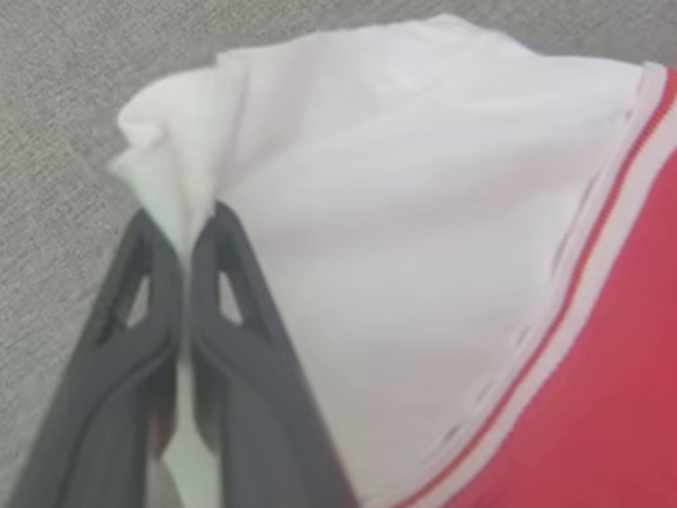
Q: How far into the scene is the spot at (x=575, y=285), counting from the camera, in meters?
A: about 0.213 meters
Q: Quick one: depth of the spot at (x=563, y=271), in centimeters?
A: about 21.0 centimeters
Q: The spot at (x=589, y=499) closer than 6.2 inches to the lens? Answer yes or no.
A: no
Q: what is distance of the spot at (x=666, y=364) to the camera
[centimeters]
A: about 21.5 centimeters
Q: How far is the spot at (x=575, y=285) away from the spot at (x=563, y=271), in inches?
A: about 0.3 inches
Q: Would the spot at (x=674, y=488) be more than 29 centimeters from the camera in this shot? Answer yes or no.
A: no
